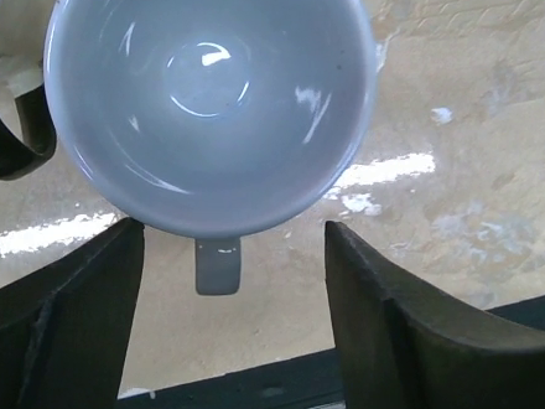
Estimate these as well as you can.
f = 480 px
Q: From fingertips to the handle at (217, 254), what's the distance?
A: 0.008 m.
